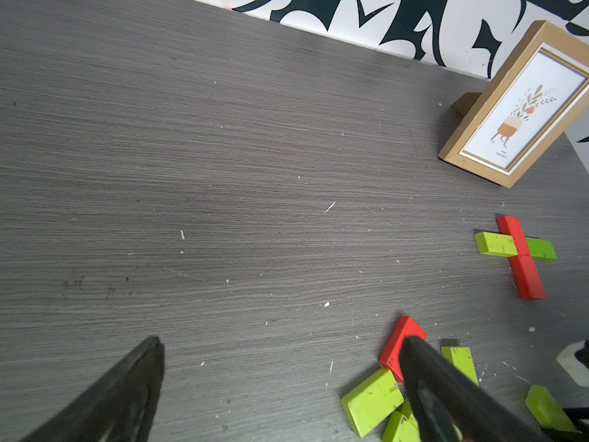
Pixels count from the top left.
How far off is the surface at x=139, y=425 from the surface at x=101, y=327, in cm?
17.8
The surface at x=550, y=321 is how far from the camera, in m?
0.397
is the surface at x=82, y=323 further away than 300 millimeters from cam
no
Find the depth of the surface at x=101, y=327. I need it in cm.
21.0
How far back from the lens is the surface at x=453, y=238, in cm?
38.9
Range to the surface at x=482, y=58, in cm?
60.4
